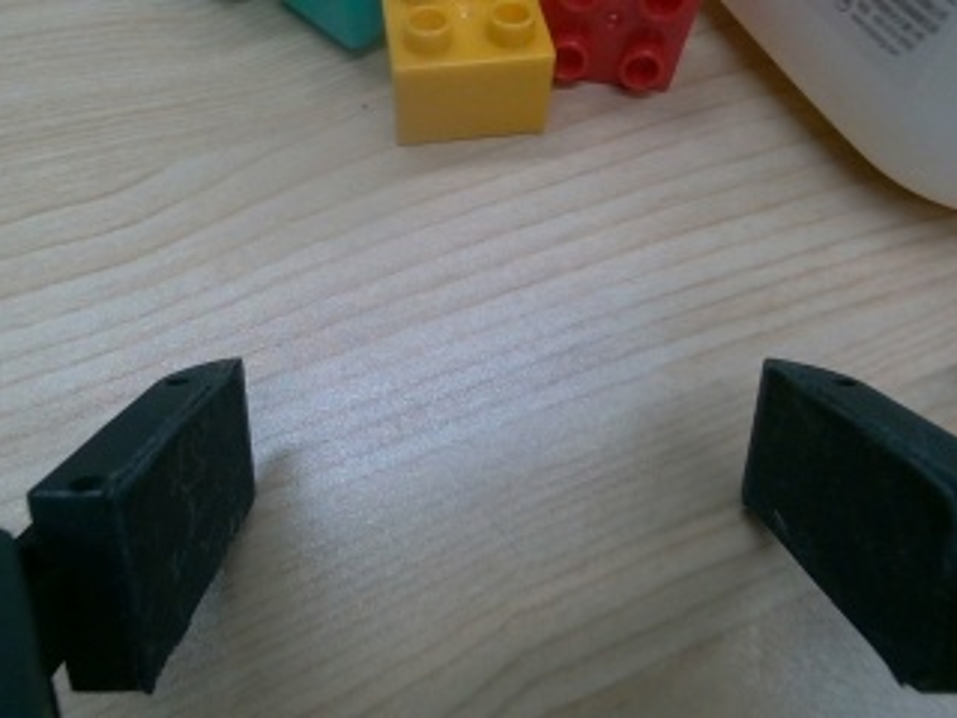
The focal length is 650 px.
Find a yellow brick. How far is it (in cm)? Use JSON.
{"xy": [471, 46], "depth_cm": 12.5}
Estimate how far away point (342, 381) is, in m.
0.112
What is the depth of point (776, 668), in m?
0.091
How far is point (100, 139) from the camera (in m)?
0.140
